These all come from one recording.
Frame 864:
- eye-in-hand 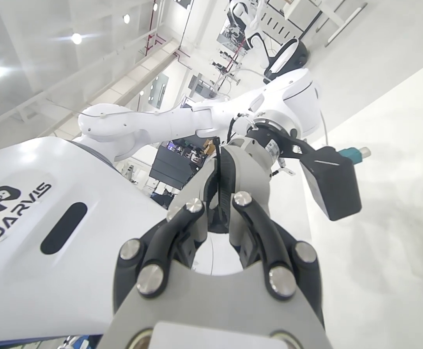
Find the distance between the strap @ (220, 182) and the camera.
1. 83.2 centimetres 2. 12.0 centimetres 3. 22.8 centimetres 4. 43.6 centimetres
2
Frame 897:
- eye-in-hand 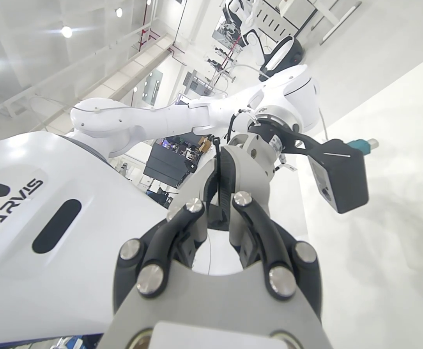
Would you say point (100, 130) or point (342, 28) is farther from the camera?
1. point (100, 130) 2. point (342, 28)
2
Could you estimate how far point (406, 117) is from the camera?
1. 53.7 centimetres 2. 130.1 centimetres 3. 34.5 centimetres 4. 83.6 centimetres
3
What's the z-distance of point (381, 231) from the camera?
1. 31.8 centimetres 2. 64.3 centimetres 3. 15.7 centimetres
1
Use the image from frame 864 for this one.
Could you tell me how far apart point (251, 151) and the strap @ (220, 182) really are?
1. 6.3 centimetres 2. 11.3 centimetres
2
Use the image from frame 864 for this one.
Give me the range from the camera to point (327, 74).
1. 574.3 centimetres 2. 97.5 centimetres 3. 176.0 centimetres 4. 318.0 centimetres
3
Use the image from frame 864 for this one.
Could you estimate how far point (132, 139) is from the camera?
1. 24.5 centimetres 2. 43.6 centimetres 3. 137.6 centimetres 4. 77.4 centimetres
2
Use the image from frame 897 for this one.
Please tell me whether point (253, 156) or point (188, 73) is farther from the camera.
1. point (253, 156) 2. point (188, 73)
2
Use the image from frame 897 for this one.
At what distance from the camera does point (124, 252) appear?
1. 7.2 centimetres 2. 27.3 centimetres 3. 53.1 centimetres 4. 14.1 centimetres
1
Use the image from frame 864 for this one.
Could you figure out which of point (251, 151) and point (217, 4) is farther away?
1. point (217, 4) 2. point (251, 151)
1
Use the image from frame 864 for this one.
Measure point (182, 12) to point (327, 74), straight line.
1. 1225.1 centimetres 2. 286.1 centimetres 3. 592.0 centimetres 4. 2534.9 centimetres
3
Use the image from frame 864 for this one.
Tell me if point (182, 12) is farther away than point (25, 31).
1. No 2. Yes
2
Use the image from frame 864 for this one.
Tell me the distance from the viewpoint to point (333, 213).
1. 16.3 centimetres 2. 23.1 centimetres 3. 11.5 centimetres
1
